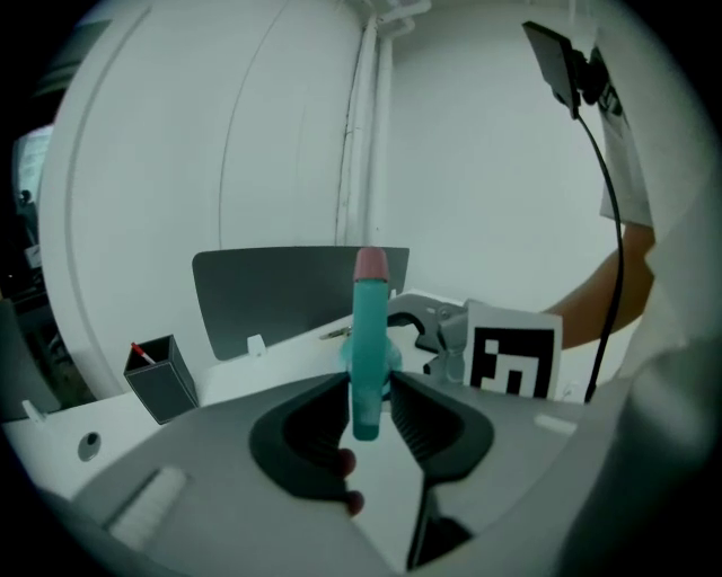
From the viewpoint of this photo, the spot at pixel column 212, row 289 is 25 centimeters away.
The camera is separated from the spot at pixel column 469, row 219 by 64 centimeters.
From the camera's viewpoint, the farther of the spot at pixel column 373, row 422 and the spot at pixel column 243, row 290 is the spot at pixel column 243, row 290.
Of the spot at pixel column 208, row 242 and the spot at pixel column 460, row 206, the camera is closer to the spot at pixel column 208, row 242.
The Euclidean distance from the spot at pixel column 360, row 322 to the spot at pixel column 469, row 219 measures 79 centimeters.
